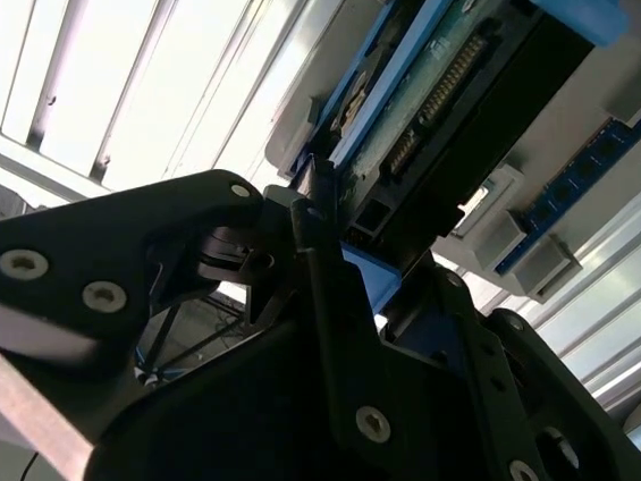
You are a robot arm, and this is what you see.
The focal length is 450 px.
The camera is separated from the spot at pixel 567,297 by 0.325 metres.
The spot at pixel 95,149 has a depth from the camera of 0.277 metres.
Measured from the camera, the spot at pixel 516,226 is 0.265 metres away.
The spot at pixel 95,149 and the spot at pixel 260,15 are 0.131 metres apart.
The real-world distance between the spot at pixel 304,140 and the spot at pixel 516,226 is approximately 0.135 metres.
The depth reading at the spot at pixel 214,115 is 0.262 metres.
